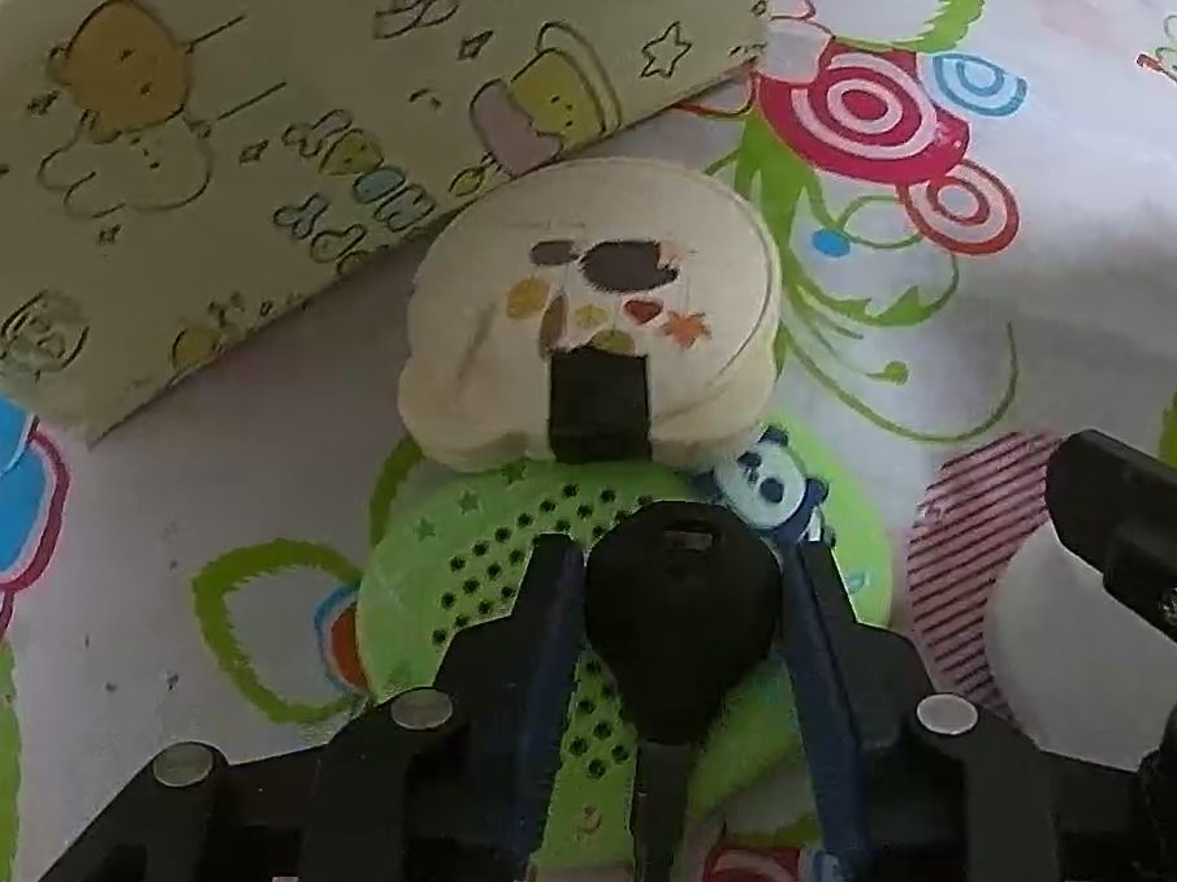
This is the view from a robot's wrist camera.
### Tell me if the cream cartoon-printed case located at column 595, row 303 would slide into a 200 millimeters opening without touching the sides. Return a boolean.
true

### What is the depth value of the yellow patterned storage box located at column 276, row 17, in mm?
approx. 107 millimeters

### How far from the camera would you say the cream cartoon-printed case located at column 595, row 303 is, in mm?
approx. 149 millimeters

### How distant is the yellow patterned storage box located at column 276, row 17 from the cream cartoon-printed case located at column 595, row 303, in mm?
approx. 77 millimeters

